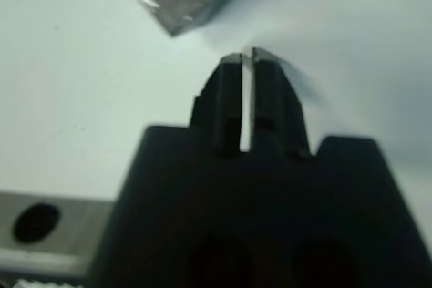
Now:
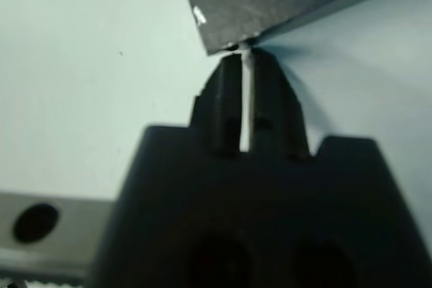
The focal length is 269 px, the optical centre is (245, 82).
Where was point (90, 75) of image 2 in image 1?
[32, 57]
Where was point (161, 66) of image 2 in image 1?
[103, 28]
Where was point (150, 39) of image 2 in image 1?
[84, 2]
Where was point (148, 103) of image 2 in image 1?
[100, 69]
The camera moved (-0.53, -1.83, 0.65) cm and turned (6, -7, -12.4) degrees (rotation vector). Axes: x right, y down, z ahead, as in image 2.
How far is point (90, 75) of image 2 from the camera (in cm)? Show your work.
Same point in image 1: (32, 57)
Lens distortion: small
Corrected for the turn = (32, 57) rotated by (-6, 7, 12.4) degrees = (89, 48)
Shift in y = 48 - 75 = -27 px
Pixels from centre = 48 - 82 = -34 px
Depth = (focal length × move down - pixels from centre × move ahead) / shift = (269 × (-1.83) - (-34) × 0.65) / (-27) = (-492.27 - (-22.1)) / (-27) = -470.17 / (-27) = 17.4 cm
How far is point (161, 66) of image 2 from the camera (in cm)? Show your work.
Same point in image 1: (103, 28)
Lens distortion: small
Corrected for the turn = (103, 28) rotated by (-6, 7, 12.4) degrees = (155, 35)
Shift in y = 35 - 66 = -31 px
Pixels from centre = 35 - 82 = -47 px
Depth = (focal length × move down - pixels from centre × move ahead) / shift = (269 × (-1.83) - (-47) × 0.65) / (-31) = (-492.27 - (-30.55)) / (-31) = -461.72 / (-31) = 14.9 cm
